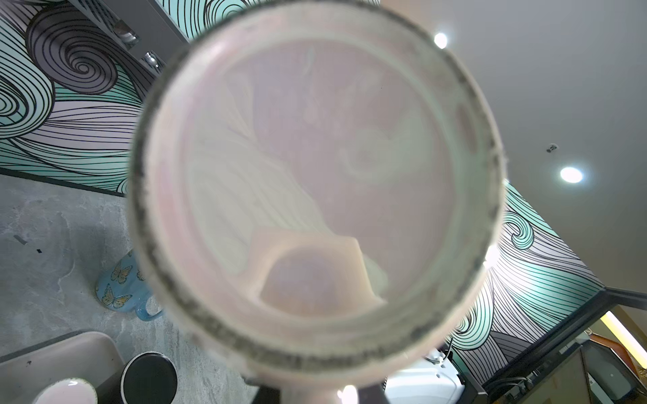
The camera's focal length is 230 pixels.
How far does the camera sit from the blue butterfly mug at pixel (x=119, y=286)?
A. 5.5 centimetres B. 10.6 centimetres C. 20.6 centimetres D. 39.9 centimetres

D

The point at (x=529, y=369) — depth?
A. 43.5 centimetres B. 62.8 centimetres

B

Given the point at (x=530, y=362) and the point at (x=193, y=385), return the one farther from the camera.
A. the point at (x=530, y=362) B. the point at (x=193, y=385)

A

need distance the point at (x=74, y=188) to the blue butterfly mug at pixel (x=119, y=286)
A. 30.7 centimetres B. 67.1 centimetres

A

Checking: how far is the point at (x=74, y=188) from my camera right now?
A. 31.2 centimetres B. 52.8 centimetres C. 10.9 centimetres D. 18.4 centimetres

B

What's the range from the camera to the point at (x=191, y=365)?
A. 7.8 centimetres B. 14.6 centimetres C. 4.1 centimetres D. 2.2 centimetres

A

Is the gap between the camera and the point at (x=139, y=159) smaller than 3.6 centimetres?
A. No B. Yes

A

